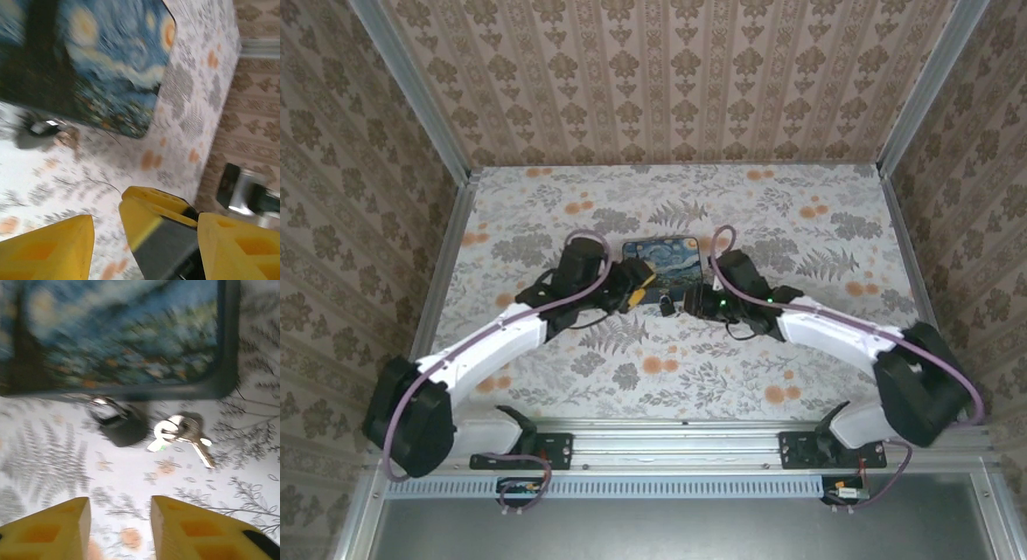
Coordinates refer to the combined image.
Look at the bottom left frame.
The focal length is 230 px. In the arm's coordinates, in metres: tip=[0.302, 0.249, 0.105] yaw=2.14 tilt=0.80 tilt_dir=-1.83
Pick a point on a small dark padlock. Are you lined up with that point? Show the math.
Small dark padlock: pixel (119, 426)
Where the gripper would land if lowered vertically: (189, 479)
Error right in the image ≈ -0.047 m
Error up in the image ≈ 0.040 m
Image right, in the arm's axes = (cos(yaw), sin(yaw)) = (cos(2.14), sin(2.14)) = (-0.539, 0.842)
Image up, in the arm's axes = (-sin(yaw), cos(yaw)) = (-0.842, -0.539)
Move = error right · image right + error up · image up = -0.047 · (-0.539, 0.842) + 0.040 · (-0.842, -0.539) = (-0.008, -0.061) m
Target = tip + move = (0.302, 0.249) + (-0.008, -0.061) = (0.294, 0.188) m
Length of the move = √((-0.008)² + (-0.061)²) = 0.062 m
Lined up (within 0.02 m)? 0.062 ≥ 0.02, so no
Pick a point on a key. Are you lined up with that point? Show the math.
Key: pixel (199, 446)
Where the gripper would land if lowered vertically: (189, 479)
Error right in the image ≈ 0.008 m
Error up in the image ≈ 0.024 m
Image right, in the arm's axes = (cos(yaw), sin(yaw)) = (cos(2.14), sin(2.14)) = (-0.539, 0.842)
Image up, in the arm's axes = (-sin(yaw), cos(yaw)) = (-0.842, -0.539)
Move = error right · image right + error up · image up = 0.008 · (-0.539, 0.842) + 0.024 · (-0.842, -0.539) = (-0.025, -0.006) m
Target = tip + move = (0.302, 0.249) + (-0.025, -0.006) = (0.277, 0.243) m
Length of the move = √((-0.025)² + (-0.006)²) = 0.026 m
Lined up (within 0.02 m)? 0.026 ≥ 0.02, so no
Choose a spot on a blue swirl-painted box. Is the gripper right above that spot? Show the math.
Blue swirl-painted box: pixel (116, 327)
Where the gripper would land if lowered vertically: (189, 479)
Error right in the image ≈ -0.008 m
Error up in the image ≈ 0.086 m
Image right, in the arm's axes = (cos(yaw), sin(yaw)) = (cos(2.14), sin(2.14)) = (-0.539, 0.842)
Image up, in the arm's axes = (-sin(yaw), cos(yaw)) = (-0.842, -0.539)
Move = error right · image right + error up · image up = -0.008 · (-0.539, 0.842) + 0.086 · (-0.842, -0.539) = (-0.068, -0.053) m
Target = tip + move = (0.302, 0.249) + (-0.068, -0.053) = (0.234, 0.196) m
Length of the move = √((-0.068)² + (-0.053)²) = 0.086 m
Lined up (within 0.02 m)? 0.086 ≥ 0.02, so no
